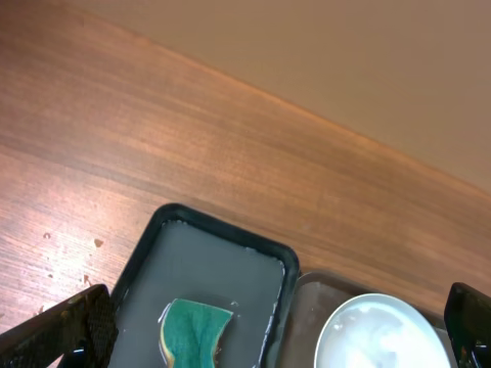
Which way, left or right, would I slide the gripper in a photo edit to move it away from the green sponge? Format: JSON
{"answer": "right"}
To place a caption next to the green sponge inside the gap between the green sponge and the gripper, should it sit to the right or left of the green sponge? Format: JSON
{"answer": "right"}
